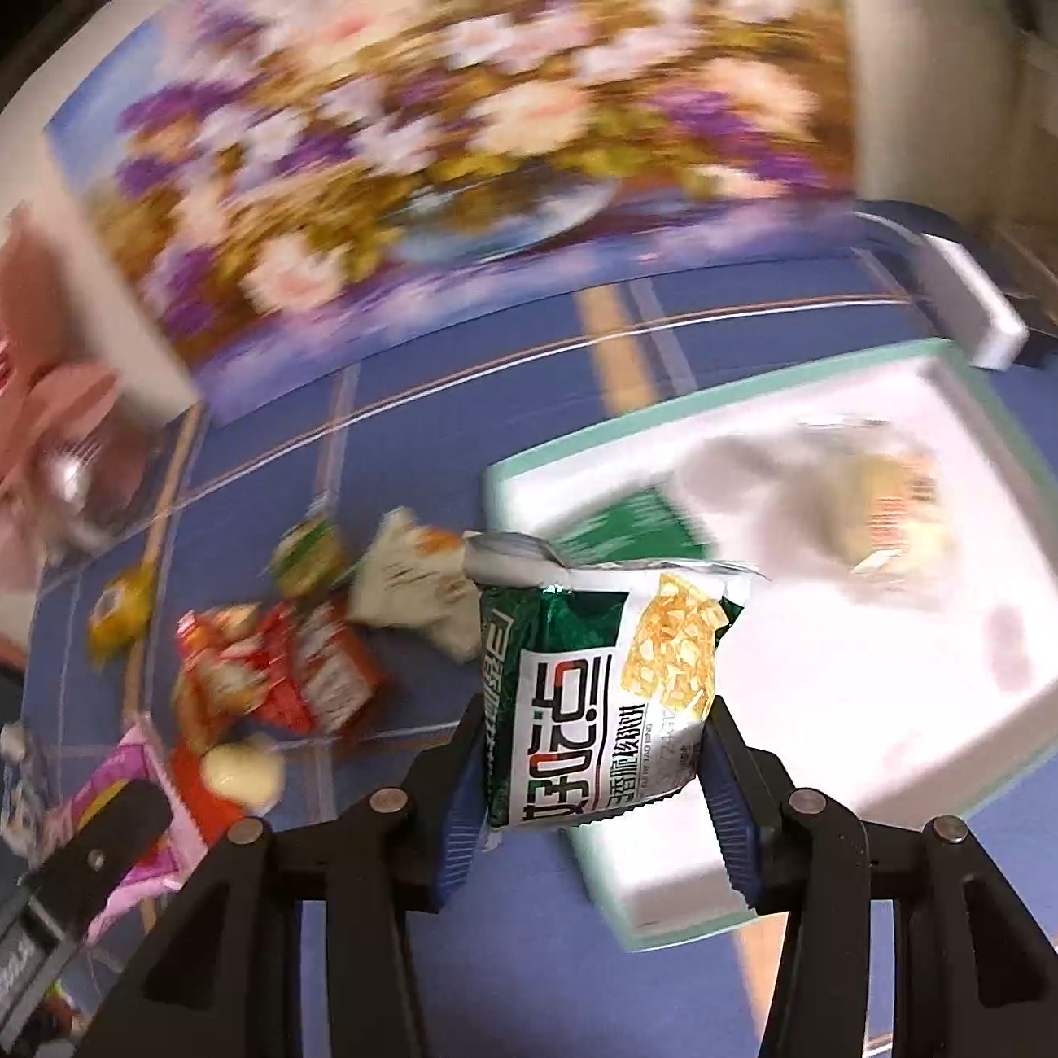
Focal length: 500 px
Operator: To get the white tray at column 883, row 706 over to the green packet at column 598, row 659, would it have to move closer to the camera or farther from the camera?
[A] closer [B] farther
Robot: A
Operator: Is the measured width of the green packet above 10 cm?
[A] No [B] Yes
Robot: A
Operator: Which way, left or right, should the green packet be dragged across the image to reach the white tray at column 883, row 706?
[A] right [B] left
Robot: A
